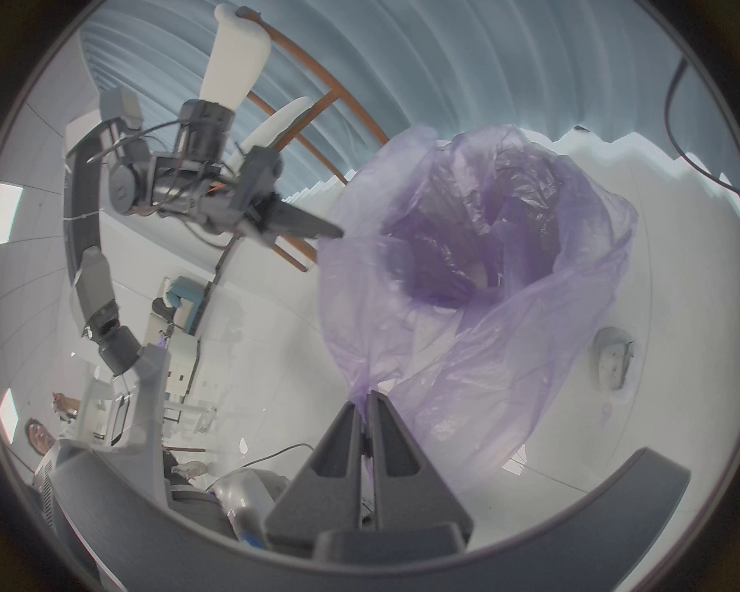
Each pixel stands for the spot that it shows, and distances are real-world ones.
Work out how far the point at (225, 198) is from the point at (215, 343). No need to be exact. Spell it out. seventy-one inches
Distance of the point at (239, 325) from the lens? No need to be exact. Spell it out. forty-five inches
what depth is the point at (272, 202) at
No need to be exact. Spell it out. six inches
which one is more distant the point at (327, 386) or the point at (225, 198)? the point at (327, 386)
